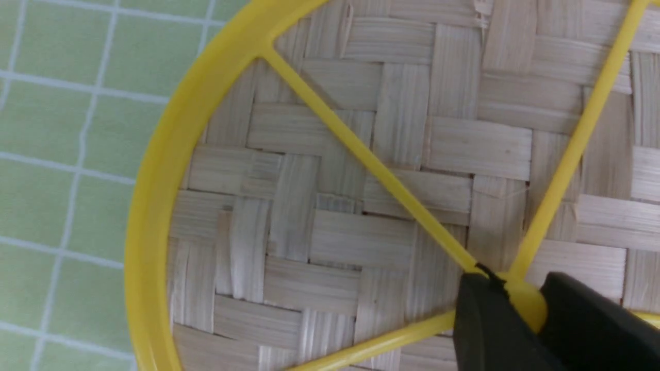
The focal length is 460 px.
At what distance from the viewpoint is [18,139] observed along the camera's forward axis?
0.217 metres

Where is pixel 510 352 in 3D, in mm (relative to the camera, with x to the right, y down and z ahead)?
(32, 29, 84)

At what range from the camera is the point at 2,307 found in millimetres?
213

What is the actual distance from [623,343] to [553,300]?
1.9 centimetres

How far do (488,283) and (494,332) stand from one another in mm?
19

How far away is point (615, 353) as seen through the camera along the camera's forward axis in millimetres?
85

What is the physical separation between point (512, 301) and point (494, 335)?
0.029 meters

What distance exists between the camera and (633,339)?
87 mm

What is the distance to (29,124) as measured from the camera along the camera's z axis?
8.54 inches

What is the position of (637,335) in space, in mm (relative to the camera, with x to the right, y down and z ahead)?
(57, 27, 88)

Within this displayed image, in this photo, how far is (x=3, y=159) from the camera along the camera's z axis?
217 millimetres

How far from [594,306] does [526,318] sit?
1.7cm

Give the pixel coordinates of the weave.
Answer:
(360, 226)

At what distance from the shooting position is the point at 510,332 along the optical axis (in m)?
0.089

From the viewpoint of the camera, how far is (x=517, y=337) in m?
0.088
